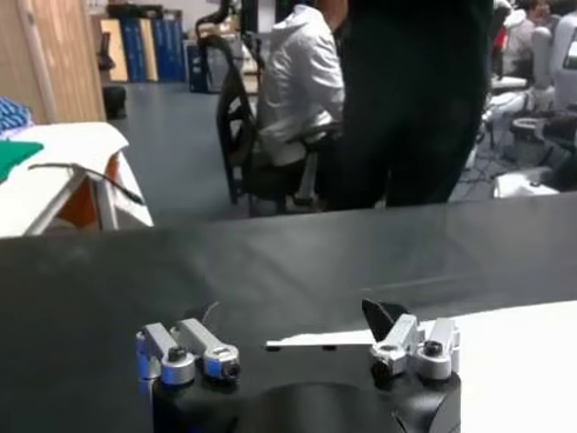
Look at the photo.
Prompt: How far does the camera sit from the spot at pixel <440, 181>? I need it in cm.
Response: Approximately 98.2 centimetres

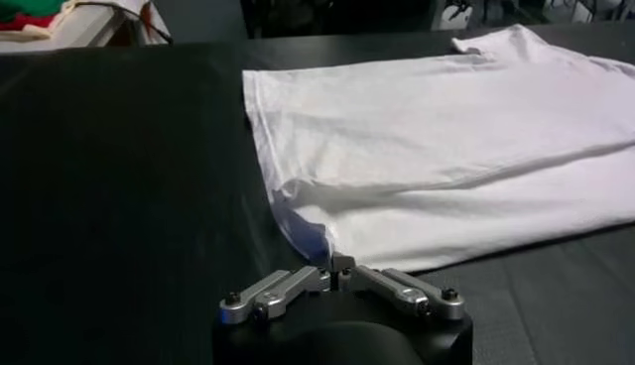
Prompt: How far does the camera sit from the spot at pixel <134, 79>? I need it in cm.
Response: Approximately 41.9 centimetres

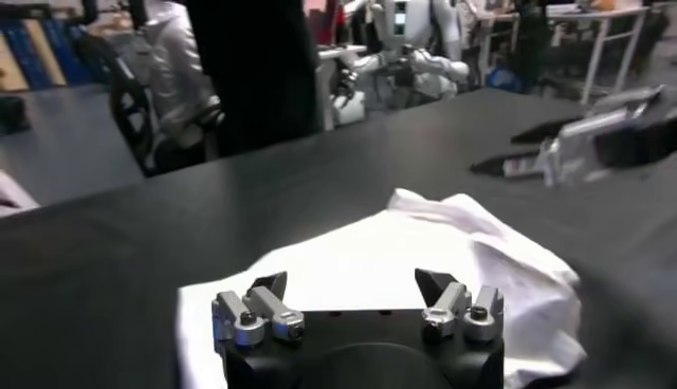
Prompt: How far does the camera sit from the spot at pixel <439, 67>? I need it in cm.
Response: Approximately 166.9 centimetres

